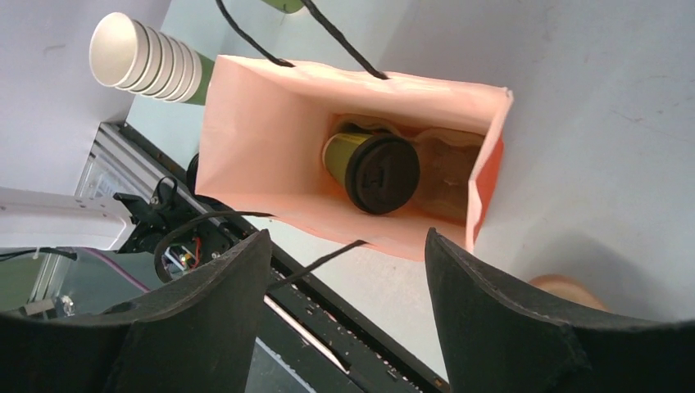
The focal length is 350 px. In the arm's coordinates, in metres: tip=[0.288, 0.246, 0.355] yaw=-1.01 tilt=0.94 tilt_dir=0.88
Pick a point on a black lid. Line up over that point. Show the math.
Black lid: pixel (382, 173)
Spot straight below the gripper: (448, 206)
Offset right in the picture ≈ -0.057 m
Offset up in the picture ≈ 0.038 m
Picture right, in the arm's axes = (cos(yaw), sin(yaw)) = (cos(-1.01), sin(-1.01)) = (0.532, -0.847)
Picture up, in the arm's axes = (-sin(yaw), cos(yaw)) = (0.847, 0.532)
Move = offset right × picture right + offset up × picture up = -0.057 × (0.532, -0.847) + 0.038 × (0.847, 0.532) = (0.002, 0.068) m
Goal = tip + move = (0.288, 0.246) + (0.002, 0.068) = (0.290, 0.314) m
Distance to move = √(0.002² + 0.068²) = 0.068 m
Lined up to begin with (within 0.02 m)? 0.068 ≥ 0.02, so no
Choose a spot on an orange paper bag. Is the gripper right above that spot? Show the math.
Orange paper bag: pixel (276, 106)
Spot straight below the gripper: (448, 206)
Offset right in the picture ≈ -0.141 m
Offset up in the picture ≈ 0.101 m
Picture right, in the arm's axes = (cos(yaw), sin(yaw)) = (cos(-1.01), sin(-1.01)) = (0.532, -0.847)
Picture up, in the arm's axes = (-sin(yaw), cos(yaw)) = (0.847, 0.532)
Move = offset right × picture right + offset up × picture up = -0.141 × (0.532, -0.847) + 0.101 × (0.847, 0.532) = (0.011, 0.173) m
Goal = tip + move = (0.288, 0.246) + (0.011, 0.173) = (0.299, 0.419) m
Distance to move = √(0.011² + 0.173²) = 0.173 m
Lined up (within 0.02 m)? 0.173 ≥ 0.02, so no
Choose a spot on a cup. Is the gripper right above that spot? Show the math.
Cup: pixel (119, 47)
Spot straight below the gripper: (448, 206)
Offset right in the picture ≈ -0.373 m
Offset up in the picture ≈ 0.196 m
Picture right, in the arm's axes = (cos(yaw), sin(yaw)) = (cos(-1.01), sin(-1.01)) = (0.532, -0.847)
Picture up, in the arm's axes = (-sin(yaw), cos(yaw)) = (0.847, 0.532)
Move = offset right × picture right + offset up × picture up = -0.373 × (0.532, -0.847) + 0.196 × (0.847, 0.532) = (-0.032, 0.420) m
Goal = tip + move = (0.288, 0.246) + (-0.032, 0.420) = (0.256, 0.666) m
Distance to move = √((-0.032)² + 0.420²) = 0.421 m
Lined up (within 0.02 m)? 0.421 ≥ 0.02, so no
